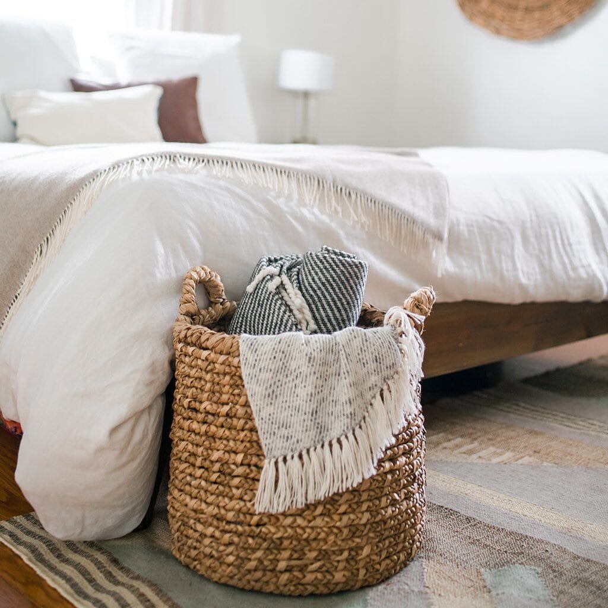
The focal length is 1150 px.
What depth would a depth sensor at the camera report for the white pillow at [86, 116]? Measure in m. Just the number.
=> 3.58
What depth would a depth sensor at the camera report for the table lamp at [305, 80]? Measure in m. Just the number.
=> 4.90
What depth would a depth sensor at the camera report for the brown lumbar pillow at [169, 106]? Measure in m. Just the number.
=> 3.82
